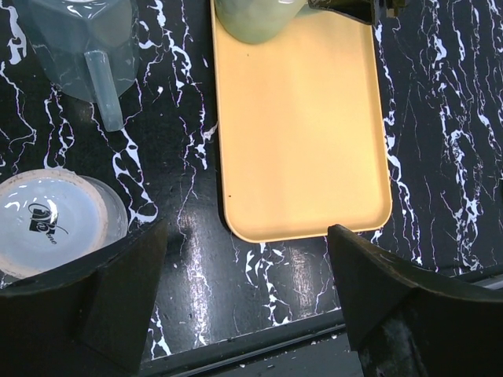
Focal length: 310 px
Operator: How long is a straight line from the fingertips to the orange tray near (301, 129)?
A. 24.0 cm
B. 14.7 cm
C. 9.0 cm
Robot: A
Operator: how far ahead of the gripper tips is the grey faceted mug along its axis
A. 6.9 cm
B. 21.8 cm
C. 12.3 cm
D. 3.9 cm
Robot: C
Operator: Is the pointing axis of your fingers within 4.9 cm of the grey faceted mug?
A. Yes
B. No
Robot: B
